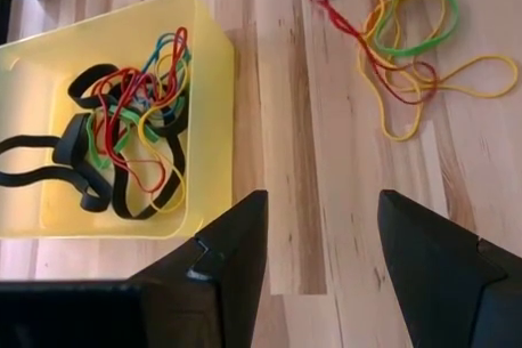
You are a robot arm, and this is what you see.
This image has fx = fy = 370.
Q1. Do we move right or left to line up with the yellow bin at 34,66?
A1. Left

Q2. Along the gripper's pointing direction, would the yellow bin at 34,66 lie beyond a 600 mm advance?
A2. No

